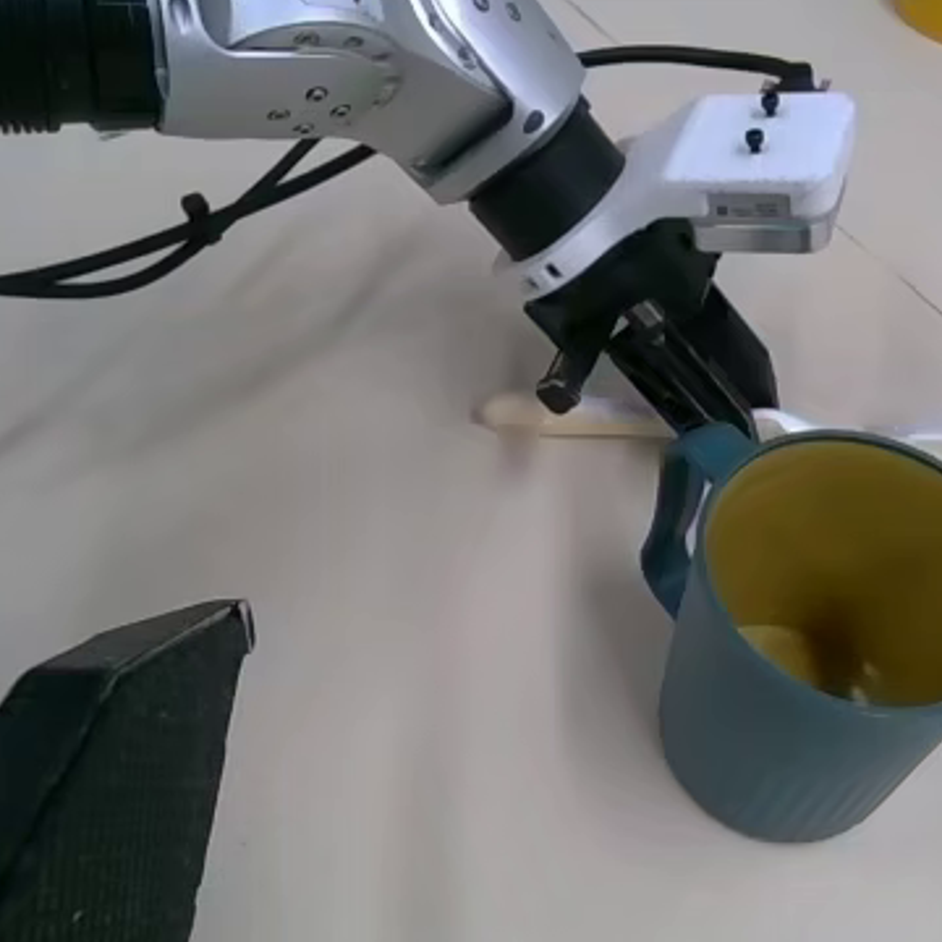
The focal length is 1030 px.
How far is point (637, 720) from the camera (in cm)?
31.6
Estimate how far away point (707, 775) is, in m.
0.28
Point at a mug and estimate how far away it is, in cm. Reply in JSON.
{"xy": [809, 707], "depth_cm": 22.8}
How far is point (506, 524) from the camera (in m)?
0.36
